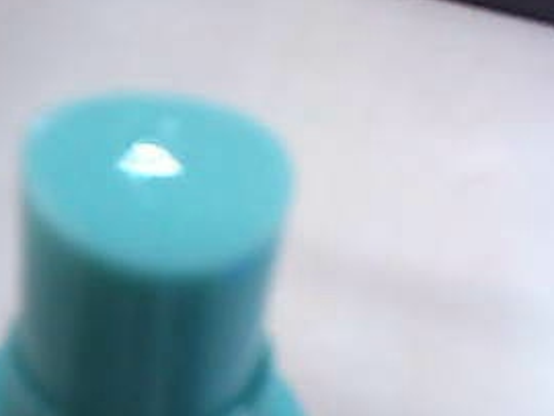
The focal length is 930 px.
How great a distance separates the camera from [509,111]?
12.86 inches

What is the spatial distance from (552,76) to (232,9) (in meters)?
0.118

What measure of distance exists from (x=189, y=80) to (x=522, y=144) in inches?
4.25

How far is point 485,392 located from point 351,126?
113mm

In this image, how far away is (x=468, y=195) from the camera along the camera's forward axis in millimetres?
278

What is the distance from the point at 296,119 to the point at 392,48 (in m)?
0.073

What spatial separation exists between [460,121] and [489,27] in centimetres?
8.2

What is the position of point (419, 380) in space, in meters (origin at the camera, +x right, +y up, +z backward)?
(0.032, -0.039, -0.210)

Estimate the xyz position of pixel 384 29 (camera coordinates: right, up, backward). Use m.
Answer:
(0.040, 0.066, -0.364)

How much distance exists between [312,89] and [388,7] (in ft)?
0.274

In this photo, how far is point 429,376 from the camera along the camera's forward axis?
212 millimetres

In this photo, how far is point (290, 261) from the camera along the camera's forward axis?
237mm

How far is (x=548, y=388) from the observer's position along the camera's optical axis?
0.217 m

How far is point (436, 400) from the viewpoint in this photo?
206 mm

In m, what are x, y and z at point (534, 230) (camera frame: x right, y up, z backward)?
(0.072, -0.007, -0.270)

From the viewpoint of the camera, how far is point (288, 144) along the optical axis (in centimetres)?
28.2

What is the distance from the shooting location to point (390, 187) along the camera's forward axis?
27.4 cm

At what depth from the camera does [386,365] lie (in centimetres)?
21.2
